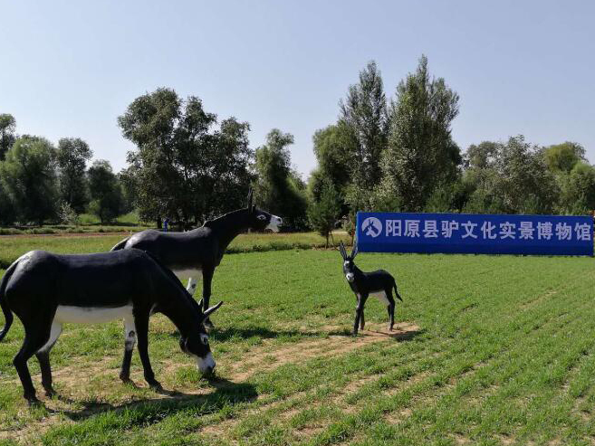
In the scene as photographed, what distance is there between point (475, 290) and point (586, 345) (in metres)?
6.44

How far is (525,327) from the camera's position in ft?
36.5

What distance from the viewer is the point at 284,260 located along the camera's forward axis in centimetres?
2603

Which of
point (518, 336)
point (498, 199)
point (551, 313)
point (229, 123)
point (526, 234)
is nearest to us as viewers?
point (518, 336)

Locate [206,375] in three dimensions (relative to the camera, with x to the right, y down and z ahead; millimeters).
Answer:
(-1344, 2247, 7513)

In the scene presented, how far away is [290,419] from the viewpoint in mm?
6054

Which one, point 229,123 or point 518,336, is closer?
point 518,336

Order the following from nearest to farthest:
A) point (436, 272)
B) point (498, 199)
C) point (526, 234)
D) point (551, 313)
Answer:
1. point (551, 313)
2. point (436, 272)
3. point (526, 234)
4. point (498, 199)

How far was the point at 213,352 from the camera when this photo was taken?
30.1 ft

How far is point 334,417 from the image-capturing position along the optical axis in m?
6.15

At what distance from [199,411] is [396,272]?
15.3 metres

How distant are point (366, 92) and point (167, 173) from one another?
20.1 metres

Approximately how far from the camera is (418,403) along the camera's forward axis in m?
6.68

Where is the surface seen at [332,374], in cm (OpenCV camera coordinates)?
(54, 231, 783)

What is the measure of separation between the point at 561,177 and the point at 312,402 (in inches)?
2779

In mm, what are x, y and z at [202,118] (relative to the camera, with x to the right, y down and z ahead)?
(-8443, -9325, 45402)

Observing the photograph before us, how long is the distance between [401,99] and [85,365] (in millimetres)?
37844

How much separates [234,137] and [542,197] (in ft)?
103

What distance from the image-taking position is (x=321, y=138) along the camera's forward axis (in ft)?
212

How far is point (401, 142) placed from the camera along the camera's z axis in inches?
1623

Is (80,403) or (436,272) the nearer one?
(80,403)

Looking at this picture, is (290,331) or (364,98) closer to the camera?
(290,331)

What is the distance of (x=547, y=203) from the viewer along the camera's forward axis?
52.0m
